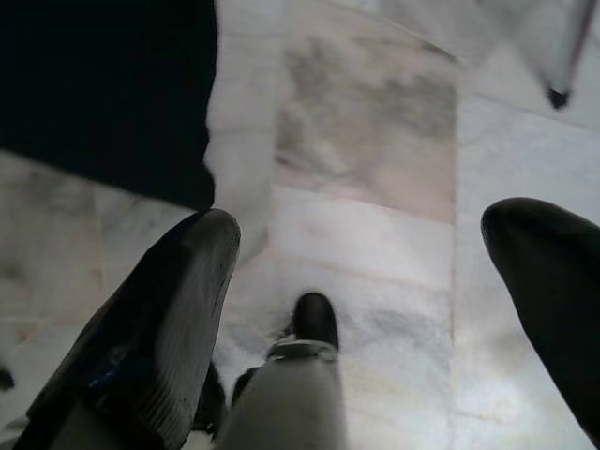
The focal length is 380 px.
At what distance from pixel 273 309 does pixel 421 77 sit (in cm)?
46.1

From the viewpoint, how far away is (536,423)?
0.589 meters

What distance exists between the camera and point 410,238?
0.617 m

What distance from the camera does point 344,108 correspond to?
643mm

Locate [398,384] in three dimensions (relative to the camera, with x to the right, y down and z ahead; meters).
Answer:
(0.153, 0.260, 0.594)

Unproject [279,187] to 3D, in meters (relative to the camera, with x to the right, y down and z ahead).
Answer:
(-0.036, -0.052, 0.630)

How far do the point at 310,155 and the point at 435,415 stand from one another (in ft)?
1.508

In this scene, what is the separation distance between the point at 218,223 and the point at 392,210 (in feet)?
1.830

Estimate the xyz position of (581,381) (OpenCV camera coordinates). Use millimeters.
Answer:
(51, 30, 69)

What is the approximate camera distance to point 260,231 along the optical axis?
623 mm

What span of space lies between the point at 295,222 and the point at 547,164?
42.2 centimetres

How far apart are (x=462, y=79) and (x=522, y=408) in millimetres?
540

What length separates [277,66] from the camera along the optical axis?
2.150 feet

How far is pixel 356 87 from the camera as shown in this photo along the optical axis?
647 millimetres

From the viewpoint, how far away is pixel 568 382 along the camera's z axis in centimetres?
7.2

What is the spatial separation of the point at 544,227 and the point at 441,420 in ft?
2.038

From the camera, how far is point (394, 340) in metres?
0.601

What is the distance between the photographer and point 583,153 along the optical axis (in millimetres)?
615
